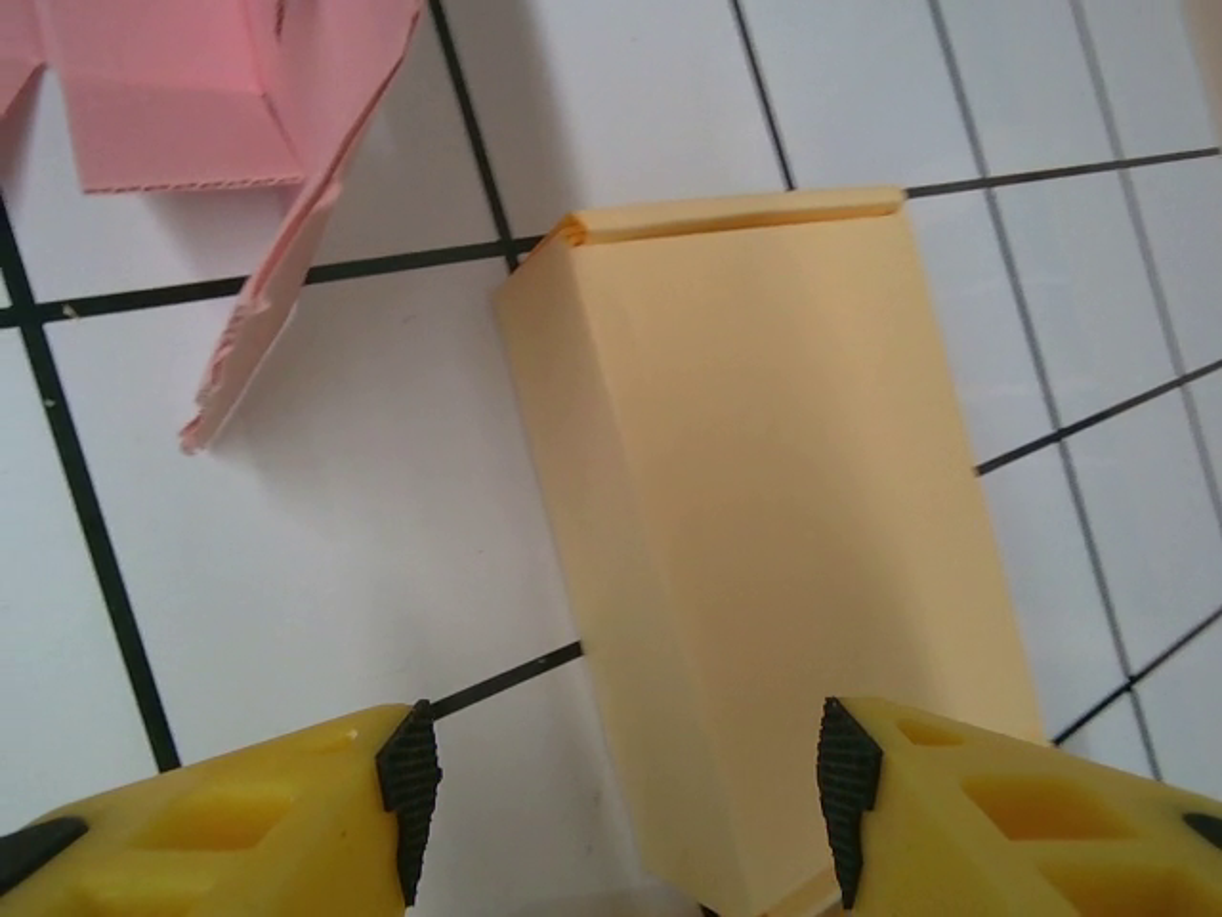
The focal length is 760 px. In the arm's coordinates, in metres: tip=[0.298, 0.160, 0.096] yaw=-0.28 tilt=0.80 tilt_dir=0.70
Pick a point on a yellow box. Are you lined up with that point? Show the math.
Yellow box: pixel (753, 457)
Going straight down, the gripper lands at: (433, 685)
Offset right in the picture: about 0.056 m
Offset up in the picture: about 0.047 m
Picture right, in the arm's axes = (cos(yaw), sin(yaw)) = (cos(-0.28), sin(-0.28)) = (0.961, -0.276)
Picture up, in the arm's axes = (-sin(yaw), cos(yaw)) = (0.276, 0.961)
Move = offset right * picture right + offset up * picture up = 0.056 * (0.961, -0.276) + 0.047 * (0.276, 0.961) = (0.067, 0.030) m
Target = tip + move = (0.298, 0.160) + (0.067, 0.030) = (0.365, 0.190) m
Distance to move = sqrt(0.067^2 + 0.030^2) = 0.073 m
Lined up (within 0.02 m)? 0.073 >= 0.02, so no
